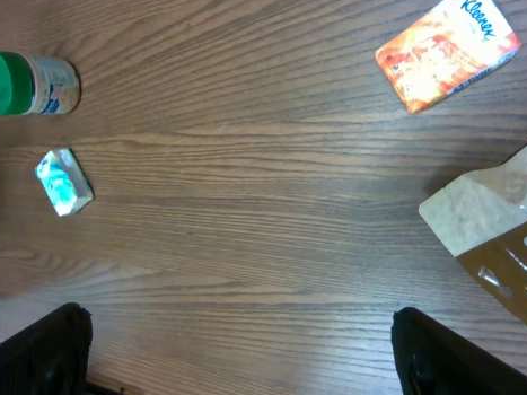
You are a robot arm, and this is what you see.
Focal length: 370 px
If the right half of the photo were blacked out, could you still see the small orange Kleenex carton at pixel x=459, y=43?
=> no
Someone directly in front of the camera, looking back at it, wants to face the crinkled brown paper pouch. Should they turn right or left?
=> left
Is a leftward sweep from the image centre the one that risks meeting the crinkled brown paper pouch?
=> no
